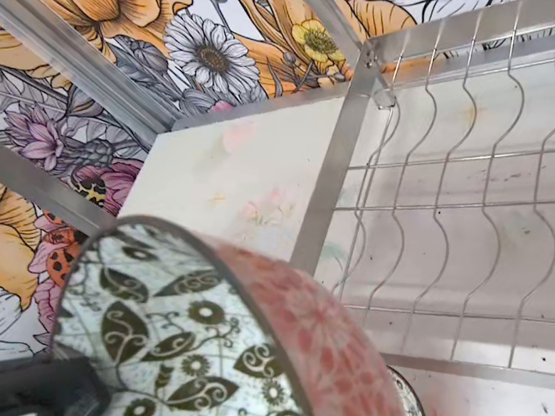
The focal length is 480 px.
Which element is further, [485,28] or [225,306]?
[485,28]

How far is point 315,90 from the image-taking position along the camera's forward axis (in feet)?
2.132

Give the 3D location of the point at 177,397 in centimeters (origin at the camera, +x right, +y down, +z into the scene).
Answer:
(-3.0, 5.7, 16.0)

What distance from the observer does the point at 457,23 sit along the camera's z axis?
433mm

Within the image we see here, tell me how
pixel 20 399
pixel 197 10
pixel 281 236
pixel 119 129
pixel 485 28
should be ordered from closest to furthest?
pixel 20 399 < pixel 485 28 < pixel 281 236 < pixel 197 10 < pixel 119 129

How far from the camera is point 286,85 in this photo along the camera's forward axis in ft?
2.231

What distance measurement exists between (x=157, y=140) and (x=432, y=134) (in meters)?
0.484

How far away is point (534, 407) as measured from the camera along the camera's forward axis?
265mm

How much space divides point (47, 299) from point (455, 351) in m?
0.600

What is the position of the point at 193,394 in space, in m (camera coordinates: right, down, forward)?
(-0.025, 0.057, 0.160)

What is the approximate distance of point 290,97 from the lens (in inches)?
26.62

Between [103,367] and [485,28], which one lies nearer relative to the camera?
[103,367]

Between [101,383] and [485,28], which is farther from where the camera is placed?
[485,28]

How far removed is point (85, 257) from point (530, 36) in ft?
1.279

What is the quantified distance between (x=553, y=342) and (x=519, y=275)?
55 mm

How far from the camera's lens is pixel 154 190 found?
73.9cm

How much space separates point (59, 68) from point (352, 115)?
0.491 m

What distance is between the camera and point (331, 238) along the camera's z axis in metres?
0.466

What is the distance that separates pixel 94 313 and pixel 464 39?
393mm

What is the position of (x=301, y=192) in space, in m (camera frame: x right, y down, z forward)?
(0.030, -0.013, 0.532)

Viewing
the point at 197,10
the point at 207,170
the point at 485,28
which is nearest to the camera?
the point at 485,28

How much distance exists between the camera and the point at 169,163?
752 mm

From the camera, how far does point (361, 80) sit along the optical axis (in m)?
0.463
